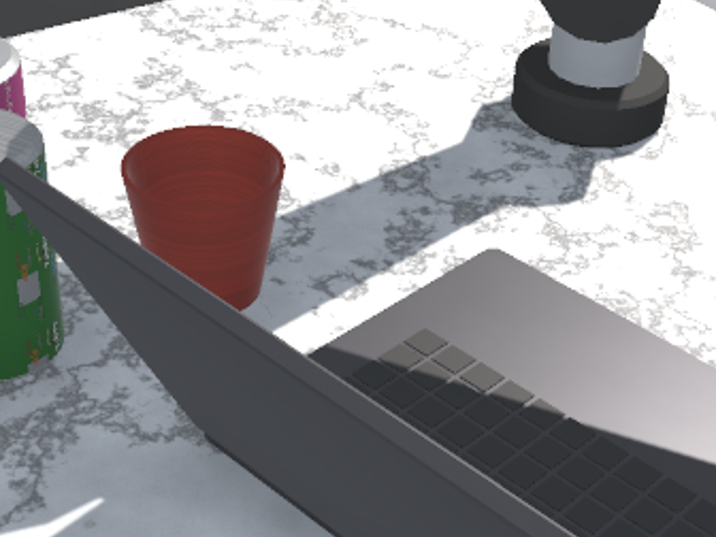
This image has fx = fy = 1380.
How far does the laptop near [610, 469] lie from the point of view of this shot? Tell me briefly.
It's about 63.3 centimetres away.

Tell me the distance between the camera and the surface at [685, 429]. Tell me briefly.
Maybe 65.7 centimetres.

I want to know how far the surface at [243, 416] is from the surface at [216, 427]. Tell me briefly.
Best guess: 7.9 centimetres.

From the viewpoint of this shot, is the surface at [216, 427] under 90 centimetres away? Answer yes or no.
yes

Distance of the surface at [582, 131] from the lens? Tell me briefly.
Close to 88.8 centimetres.

